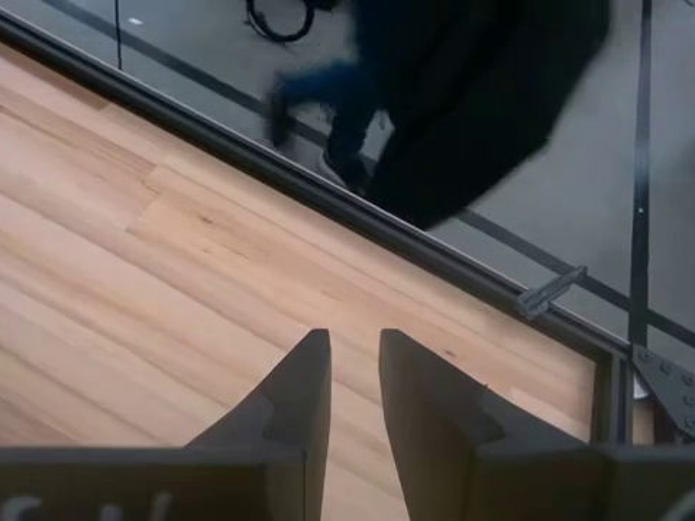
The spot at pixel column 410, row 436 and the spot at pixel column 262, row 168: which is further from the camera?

spot at pixel column 262, row 168

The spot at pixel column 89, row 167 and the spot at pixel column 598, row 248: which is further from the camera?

spot at pixel column 598, row 248

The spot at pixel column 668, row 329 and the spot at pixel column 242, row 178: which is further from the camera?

spot at pixel column 668, row 329

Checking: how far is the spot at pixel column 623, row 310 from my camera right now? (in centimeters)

174.8

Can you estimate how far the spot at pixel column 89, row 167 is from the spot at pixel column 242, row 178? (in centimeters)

12.7

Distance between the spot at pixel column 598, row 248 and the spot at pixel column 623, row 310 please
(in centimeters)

27.3

